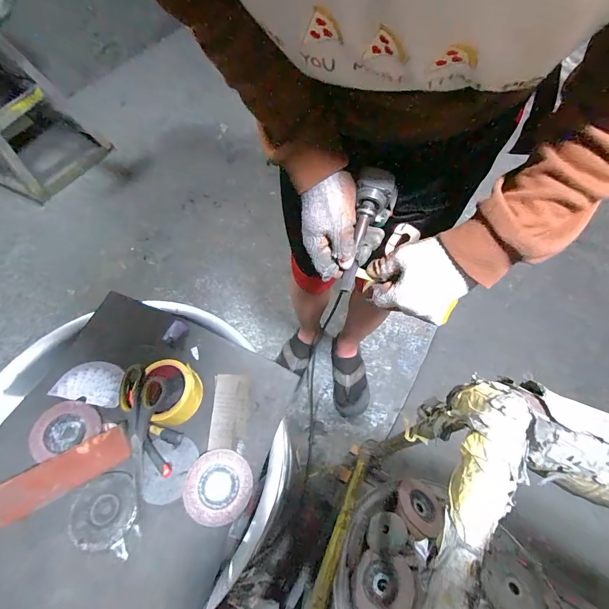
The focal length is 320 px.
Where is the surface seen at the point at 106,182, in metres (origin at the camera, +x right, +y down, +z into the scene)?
(-0.789, -0.486, 1.290)

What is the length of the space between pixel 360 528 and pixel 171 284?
2.857ft

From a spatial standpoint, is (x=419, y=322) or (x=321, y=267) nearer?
(x=321, y=267)

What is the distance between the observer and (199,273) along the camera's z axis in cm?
110.0

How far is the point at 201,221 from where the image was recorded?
1206mm

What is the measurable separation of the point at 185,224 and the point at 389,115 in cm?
99.7

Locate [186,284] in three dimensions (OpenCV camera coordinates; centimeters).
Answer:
(-39.2, -6.7, 107.5)

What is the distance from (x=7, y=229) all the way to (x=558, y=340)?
186.0cm

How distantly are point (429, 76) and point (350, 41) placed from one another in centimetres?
6.3

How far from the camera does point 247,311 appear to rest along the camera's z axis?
103.9 cm

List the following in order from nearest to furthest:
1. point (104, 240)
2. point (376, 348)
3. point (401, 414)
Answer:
point (401, 414), point (376, 348), point (104, 240)

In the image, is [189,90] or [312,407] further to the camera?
[189,90]

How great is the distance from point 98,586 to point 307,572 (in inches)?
14.27

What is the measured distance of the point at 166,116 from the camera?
1.469 meters

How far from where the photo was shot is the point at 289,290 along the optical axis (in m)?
1.069

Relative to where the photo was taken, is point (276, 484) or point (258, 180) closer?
point (276, 484)

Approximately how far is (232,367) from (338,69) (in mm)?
423

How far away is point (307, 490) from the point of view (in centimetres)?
80.6

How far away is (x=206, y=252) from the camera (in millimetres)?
1136

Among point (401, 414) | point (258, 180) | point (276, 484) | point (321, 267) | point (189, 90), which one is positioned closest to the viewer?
point (321, 267)

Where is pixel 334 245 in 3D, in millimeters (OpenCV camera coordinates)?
(35, -70, 382)

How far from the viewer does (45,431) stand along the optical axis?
47.7 centimetres

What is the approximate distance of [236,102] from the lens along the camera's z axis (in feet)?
4.958
